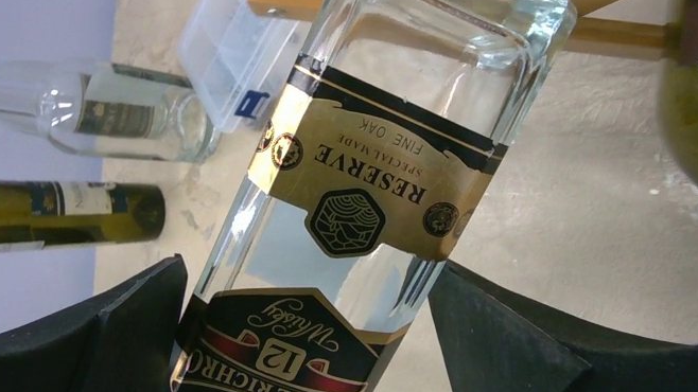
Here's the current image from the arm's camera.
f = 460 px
distance from fingertips to the brown label at pixel [362, 159]: 2.1 inches
left/right shift for the black-and-gold label at pixel [275, 349]: 0.3 inches left
the black-and-gold label at pixel [275, 349] depth from viewpoint: 4.5 inches
